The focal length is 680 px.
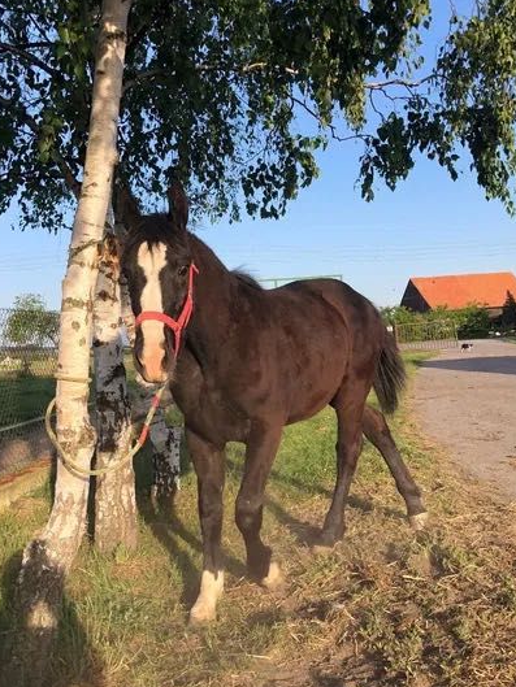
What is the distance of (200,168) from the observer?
20.3 feet

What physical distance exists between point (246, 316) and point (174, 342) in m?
0.82

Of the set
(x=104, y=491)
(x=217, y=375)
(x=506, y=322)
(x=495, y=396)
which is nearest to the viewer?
(x=217, y=375)

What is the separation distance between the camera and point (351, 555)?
4590mm

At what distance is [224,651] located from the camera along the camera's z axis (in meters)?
3.36

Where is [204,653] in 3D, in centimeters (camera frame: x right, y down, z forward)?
(-26, 153, 333)

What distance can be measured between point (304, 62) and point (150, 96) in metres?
1.27

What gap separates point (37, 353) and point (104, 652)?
5964 millimetres

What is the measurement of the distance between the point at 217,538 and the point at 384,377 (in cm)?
280

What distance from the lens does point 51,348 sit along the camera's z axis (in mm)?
8422

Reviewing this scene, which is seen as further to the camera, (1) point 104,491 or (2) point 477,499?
(2) point 477,499

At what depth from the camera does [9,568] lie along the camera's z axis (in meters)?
3.96

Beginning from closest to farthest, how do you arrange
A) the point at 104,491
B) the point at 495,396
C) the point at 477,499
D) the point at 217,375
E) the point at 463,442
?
the point at 217,375, the point at 104,491, the point at 477,499, the point at 463,442, the point at 495,396

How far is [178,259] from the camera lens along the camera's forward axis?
3306mm

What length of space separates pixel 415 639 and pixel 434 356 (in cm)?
3422

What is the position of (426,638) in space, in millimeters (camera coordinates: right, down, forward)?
(814, 1422, 3265)

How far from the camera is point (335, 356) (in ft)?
16.4

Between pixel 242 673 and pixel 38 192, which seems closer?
pixel 242 673

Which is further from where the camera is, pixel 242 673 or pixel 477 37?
pixel 477 37

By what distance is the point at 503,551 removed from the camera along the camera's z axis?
14.4 ft

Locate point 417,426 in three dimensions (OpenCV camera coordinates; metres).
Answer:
(2.49, 1.30, 10.56)

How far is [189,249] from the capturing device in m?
3.43

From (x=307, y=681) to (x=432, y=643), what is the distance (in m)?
0.62
